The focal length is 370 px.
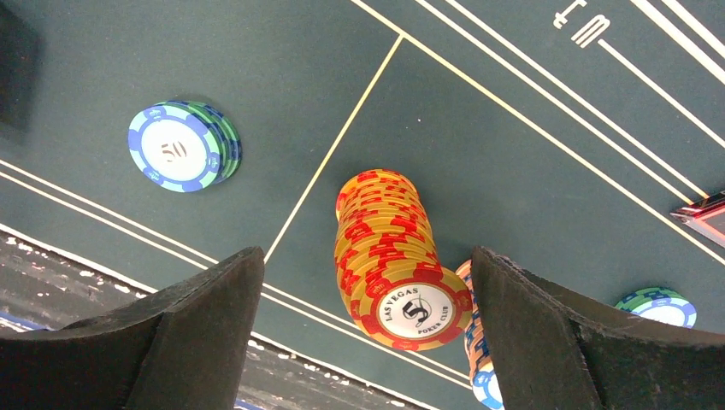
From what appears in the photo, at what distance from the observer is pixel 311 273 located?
0.209 m

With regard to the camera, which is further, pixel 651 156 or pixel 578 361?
pixel 651 156

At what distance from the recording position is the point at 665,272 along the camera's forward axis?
0.202 meters

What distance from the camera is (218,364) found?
10.4cm

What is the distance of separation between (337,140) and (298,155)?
2.0cm

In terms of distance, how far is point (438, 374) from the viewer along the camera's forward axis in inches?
9.85

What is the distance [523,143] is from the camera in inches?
6.63

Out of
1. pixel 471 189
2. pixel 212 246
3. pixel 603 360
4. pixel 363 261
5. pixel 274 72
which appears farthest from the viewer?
pixel 212 246

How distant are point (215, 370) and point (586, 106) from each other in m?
0.173

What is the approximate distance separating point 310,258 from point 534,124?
5.13 inches

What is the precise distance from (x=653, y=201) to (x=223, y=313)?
20.0 cm

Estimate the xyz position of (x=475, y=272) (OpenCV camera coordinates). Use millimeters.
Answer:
(41, 24, 143)

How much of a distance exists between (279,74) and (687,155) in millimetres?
188

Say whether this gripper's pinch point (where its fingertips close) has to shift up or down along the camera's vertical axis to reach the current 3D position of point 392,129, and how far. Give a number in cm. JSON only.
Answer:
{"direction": "up", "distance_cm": 6.2}

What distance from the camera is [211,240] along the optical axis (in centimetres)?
20.0

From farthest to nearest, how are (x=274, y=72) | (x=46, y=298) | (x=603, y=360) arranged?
1. (x=46, y=298)
2. (x=274, y=72)
3. (x=603, y=360)

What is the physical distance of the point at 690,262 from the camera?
19.8 centimetres

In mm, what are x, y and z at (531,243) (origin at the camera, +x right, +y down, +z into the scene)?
(85, 17, 195)

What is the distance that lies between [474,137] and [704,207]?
121mm

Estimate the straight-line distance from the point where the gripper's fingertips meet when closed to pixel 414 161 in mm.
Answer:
60

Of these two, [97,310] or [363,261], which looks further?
[97,310]

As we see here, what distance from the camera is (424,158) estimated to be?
6.83 inches

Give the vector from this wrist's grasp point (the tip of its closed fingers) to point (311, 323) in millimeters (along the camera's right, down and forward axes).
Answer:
(-34, 44, 81)

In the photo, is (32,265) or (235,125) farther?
(32,265)

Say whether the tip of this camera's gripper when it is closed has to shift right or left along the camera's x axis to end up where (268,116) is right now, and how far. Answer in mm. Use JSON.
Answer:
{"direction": "left", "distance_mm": 43}

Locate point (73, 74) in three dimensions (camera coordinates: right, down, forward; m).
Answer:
(-0.129, -0.059, 0.160)

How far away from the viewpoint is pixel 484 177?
17.7 cm
